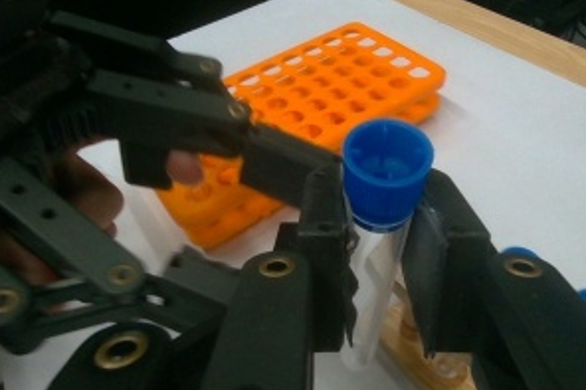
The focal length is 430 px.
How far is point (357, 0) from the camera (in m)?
0.559
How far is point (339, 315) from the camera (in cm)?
7.9
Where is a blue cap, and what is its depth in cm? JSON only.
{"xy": [389, 153], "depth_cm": 7.0}
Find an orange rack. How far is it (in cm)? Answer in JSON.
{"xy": [349, 78], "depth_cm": 35.8}
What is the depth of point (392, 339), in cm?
24.1
